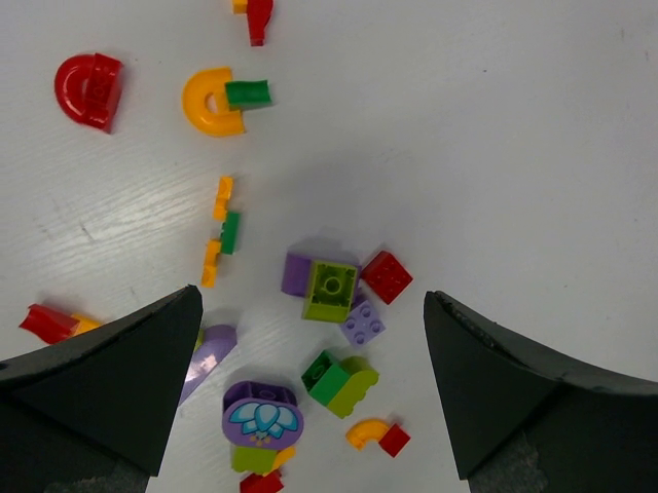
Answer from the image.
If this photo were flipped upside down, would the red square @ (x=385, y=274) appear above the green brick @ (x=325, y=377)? no
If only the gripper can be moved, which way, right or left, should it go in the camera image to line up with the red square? right
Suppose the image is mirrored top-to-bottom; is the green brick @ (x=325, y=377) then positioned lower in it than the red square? no
